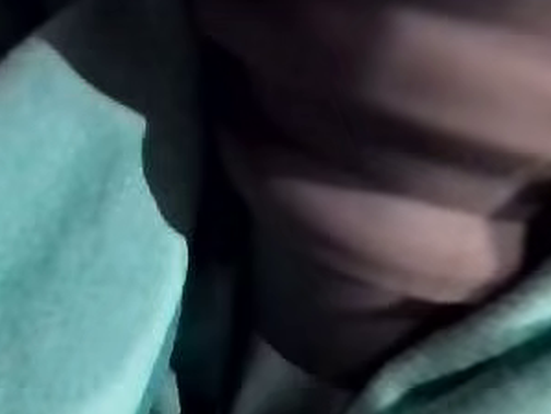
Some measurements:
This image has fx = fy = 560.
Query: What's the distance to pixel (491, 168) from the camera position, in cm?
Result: Pixel (491, 168) sits about 6.0 cm away.
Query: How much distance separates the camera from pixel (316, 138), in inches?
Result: 2.5 in.
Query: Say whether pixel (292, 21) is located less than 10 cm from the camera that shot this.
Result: yes
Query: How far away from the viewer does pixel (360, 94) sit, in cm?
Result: I'd estimate 5.9 cm.
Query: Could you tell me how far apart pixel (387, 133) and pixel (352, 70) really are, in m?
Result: Around 0.007 m.
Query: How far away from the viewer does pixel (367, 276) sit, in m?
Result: Depth: 0.063 m.
